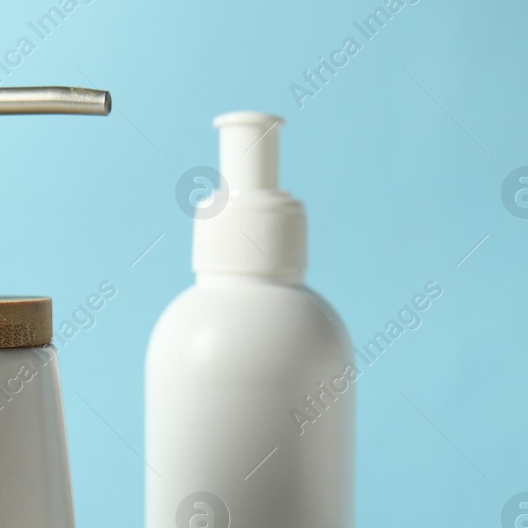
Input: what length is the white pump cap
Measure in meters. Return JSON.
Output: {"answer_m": 0.043}
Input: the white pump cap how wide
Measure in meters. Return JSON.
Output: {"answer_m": 0.028}
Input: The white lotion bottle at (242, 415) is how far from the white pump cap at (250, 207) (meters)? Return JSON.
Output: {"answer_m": 0.057}
